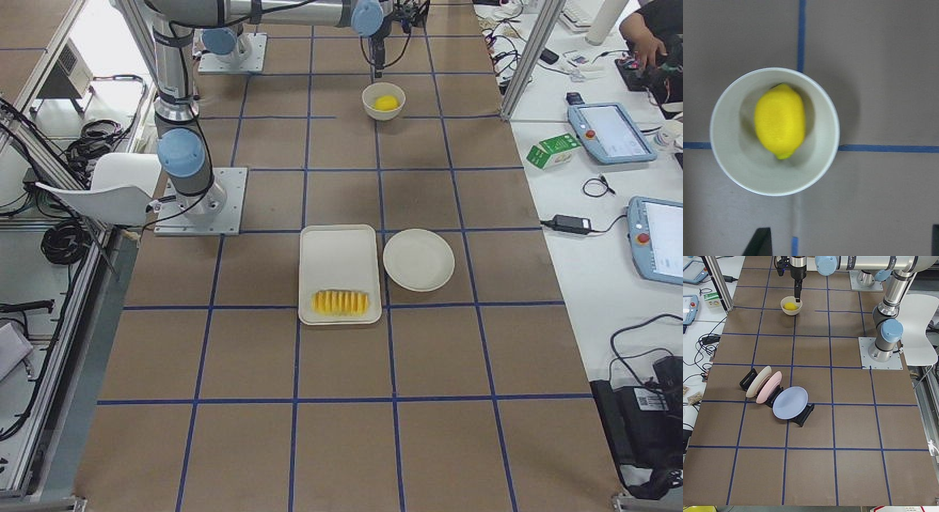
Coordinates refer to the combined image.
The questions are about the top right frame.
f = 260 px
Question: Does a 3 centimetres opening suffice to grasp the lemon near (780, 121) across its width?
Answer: no

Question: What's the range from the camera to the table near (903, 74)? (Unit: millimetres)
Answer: 370 millimetres

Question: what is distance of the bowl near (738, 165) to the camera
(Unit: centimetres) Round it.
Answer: 34 centimetres

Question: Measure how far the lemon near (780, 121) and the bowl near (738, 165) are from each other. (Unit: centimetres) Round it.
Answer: 8 centimetres

